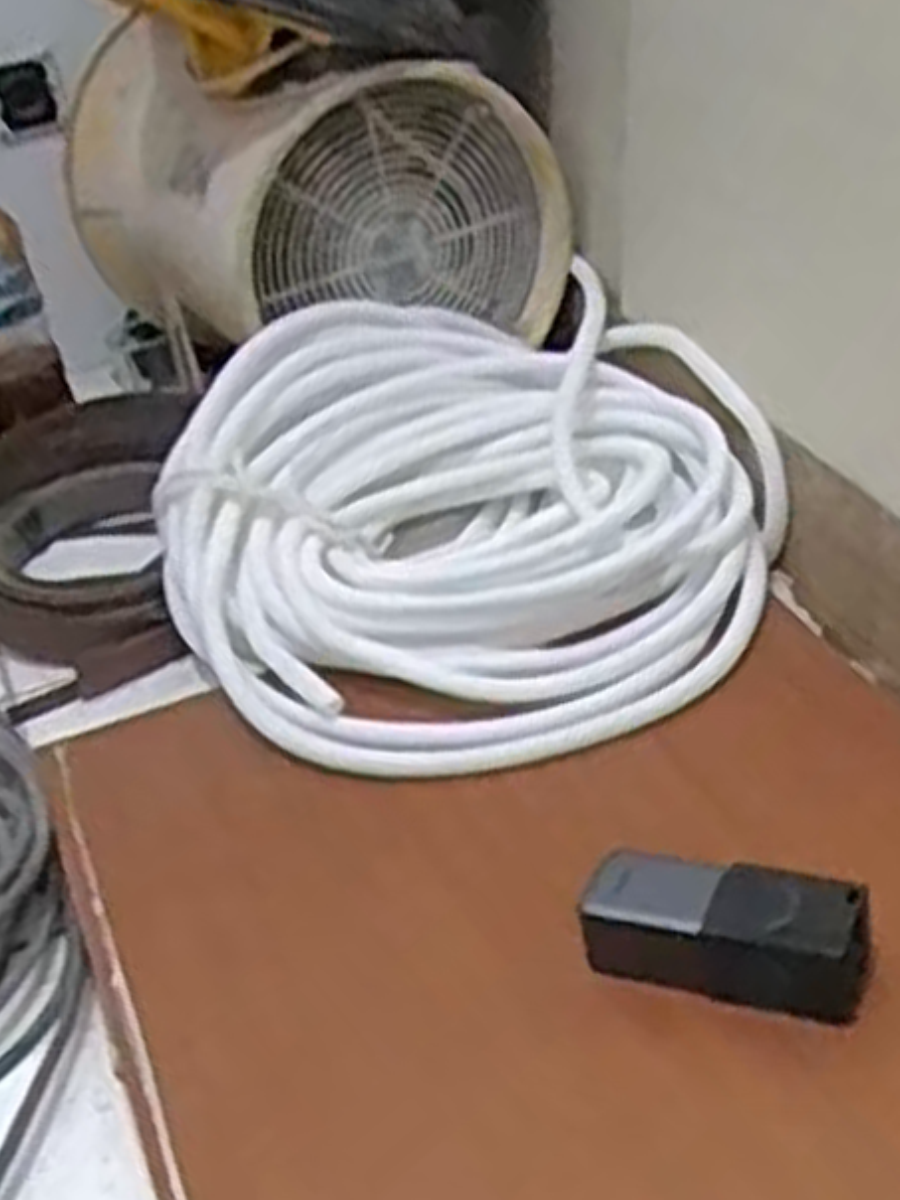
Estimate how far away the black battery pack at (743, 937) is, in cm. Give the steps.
Edge pixels: (578, 902), (870, 966)
True size ≈ 16.6 cm
Apparent size = √((870 - 578)² + (966 - 902)²) = 299 px
Focal length ≈ 1540 px
Depth = focal length · true size / apparent size = 1540 · 16.6 / 299 = 85.5 cm
